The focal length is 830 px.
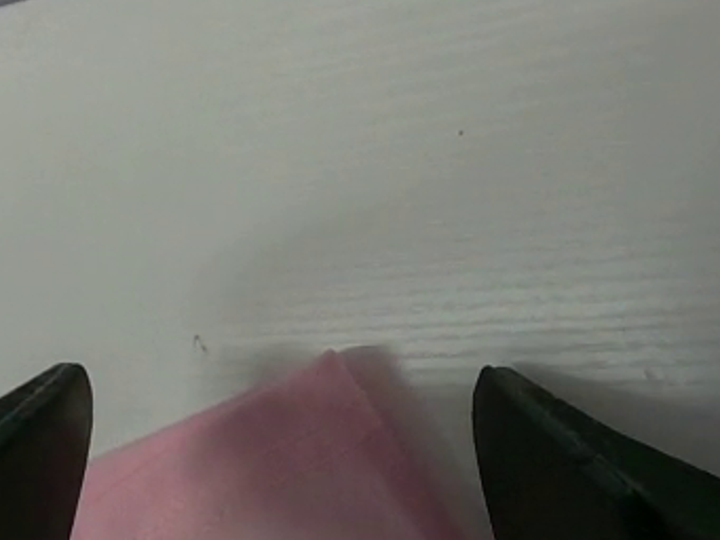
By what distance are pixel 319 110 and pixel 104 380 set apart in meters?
0.079

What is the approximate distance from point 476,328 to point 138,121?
3.65 inches

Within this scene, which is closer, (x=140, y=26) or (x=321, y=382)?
(x=321, y=382)

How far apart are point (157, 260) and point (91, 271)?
1.9 cm

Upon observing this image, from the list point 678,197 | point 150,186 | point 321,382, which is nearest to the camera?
point 678,197

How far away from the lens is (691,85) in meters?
0.146

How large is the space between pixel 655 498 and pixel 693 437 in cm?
6.2

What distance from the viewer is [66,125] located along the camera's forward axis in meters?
0.199

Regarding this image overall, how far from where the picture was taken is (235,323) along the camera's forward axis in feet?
0.575

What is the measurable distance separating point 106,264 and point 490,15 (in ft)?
0.331

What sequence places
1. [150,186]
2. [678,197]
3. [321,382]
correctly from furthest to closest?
[150,186] > [321,382] > [678,197]

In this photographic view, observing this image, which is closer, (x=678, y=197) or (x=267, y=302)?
(x=678, y=197)

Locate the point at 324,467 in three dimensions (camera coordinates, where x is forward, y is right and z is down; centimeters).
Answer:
(16.4, -0.7, 3.9)

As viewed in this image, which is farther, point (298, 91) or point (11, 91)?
point (11, 91)

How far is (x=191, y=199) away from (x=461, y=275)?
0.064m

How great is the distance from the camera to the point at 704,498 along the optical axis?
0.086 metres

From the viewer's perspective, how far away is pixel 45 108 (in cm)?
20.2

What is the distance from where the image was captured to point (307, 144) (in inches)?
6.82

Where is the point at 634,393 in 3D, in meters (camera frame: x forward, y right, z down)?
(0.145, 0.046, 0.021)

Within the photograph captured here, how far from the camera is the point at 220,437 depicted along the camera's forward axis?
0.174m

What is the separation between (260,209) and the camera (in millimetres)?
176

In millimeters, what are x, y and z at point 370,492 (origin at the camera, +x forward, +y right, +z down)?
(160, 2, 43)

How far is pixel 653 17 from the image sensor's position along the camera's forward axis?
14.9cm
